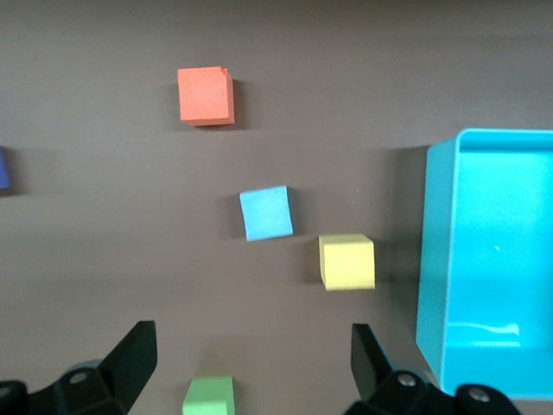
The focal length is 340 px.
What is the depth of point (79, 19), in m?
0.45
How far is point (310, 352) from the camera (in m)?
0.51
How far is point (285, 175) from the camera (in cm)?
47.4
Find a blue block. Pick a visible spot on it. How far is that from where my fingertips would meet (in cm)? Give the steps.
Where the fingertips would meet: at (256, 330), depth ≈ 16.4 cm
Blue block: at (265, 207), depth ≈ 42.2 cm
Ahead = object depth - fingertip depth = 42.2 - 16.4 = 25.8 cm
Right of the fingertips ≈ -0.6 cm
Down from the fingertips ≈ -6.1 cm
Total distance = √(ahead² + right² + down²) = √(25.8² + (-0.6)² + (-6.1)²) = 26.5 cm
